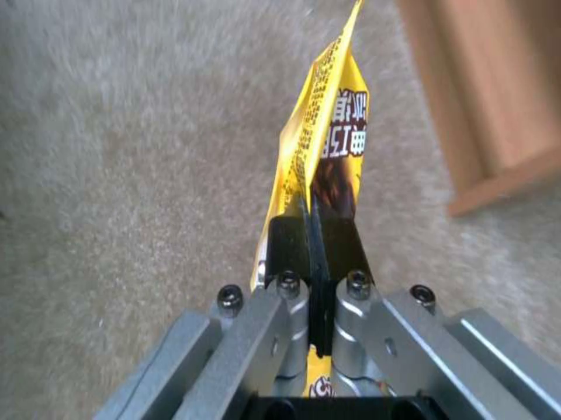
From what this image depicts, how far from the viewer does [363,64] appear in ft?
1.035

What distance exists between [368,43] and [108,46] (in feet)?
0.878

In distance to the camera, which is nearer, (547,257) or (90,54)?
(90,54)

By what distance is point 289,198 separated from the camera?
146mm

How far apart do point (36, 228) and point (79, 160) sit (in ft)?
0.166

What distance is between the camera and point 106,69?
259mm

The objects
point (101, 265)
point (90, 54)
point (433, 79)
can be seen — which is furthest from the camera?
point (433, 79)

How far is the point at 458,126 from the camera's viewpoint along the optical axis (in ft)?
0.922

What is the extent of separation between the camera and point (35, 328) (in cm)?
21.0

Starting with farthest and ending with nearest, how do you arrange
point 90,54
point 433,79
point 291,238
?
1. point 433,79
2. point 90,54
3. point 291,238

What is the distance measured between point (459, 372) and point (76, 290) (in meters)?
0.254

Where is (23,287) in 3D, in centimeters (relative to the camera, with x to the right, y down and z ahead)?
(-19.5, 4.4, 21.3)

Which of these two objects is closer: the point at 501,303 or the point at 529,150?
the point at 529,150

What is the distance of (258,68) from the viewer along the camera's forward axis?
0.289 m

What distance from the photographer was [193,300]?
0.233 metres

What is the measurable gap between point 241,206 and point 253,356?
0.191 metres

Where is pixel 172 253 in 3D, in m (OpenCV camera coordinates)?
(-0.091, 0.028, 0.238)

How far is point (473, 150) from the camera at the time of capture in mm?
268

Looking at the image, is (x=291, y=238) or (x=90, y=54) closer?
(x=291, y=238)

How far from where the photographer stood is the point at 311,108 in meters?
0.133

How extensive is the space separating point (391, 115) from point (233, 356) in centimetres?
29.1

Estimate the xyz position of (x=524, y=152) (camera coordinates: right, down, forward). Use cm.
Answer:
(20.8, -3.7, 24.2)

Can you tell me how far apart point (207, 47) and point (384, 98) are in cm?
19.1
